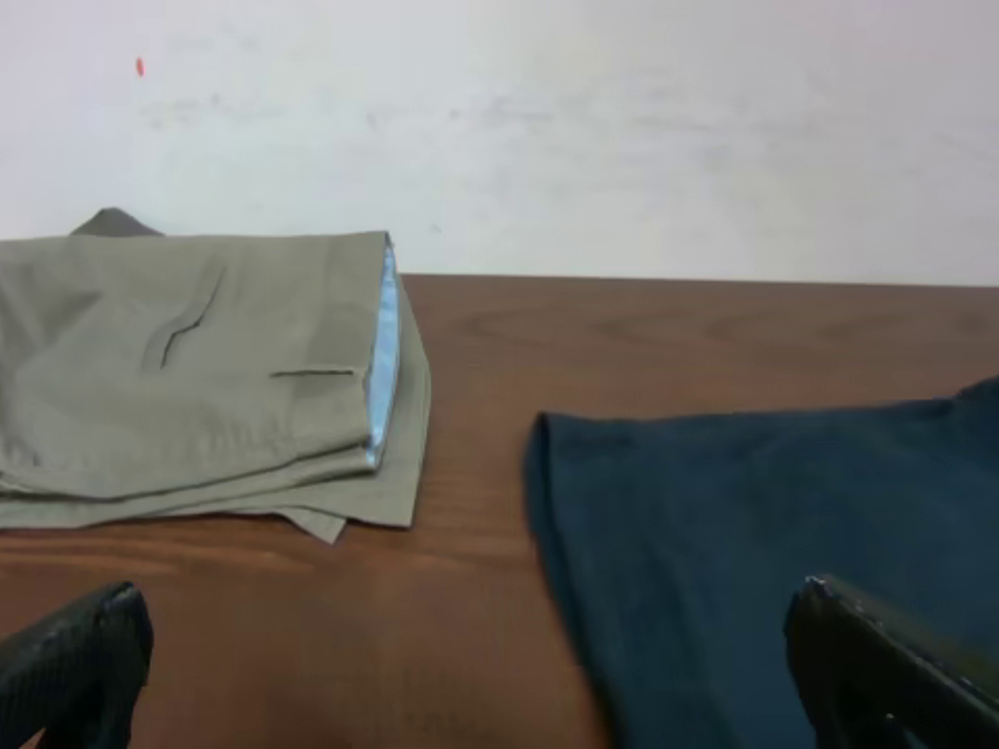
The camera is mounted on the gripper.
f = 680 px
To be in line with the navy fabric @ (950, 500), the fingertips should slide 25.6 cm right.
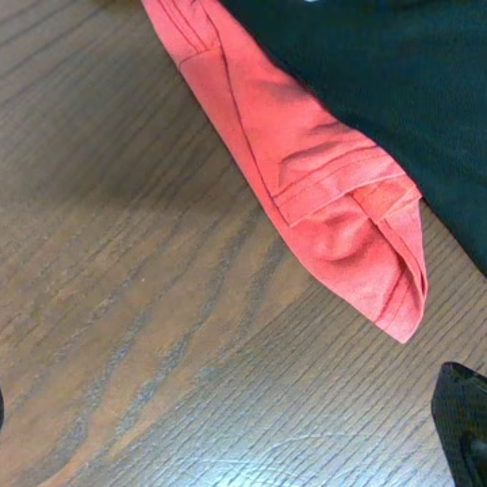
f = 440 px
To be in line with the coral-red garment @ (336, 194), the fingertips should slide 5.8 cm right.
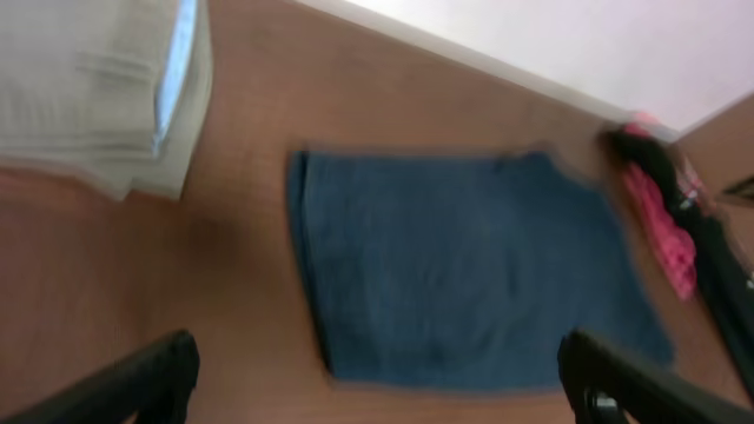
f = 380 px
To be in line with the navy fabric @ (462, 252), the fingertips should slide 8.5 cm right.
